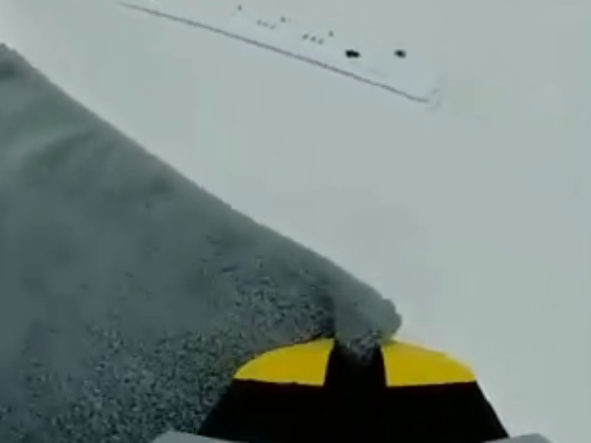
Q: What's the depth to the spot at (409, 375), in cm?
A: 9.2 cm
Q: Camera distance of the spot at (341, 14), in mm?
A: 294 mm
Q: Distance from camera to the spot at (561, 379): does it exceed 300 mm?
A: No
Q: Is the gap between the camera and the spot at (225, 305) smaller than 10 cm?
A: No
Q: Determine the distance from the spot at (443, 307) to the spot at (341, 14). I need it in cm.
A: 25.1 cm
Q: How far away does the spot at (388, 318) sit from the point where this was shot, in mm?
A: 119 mm
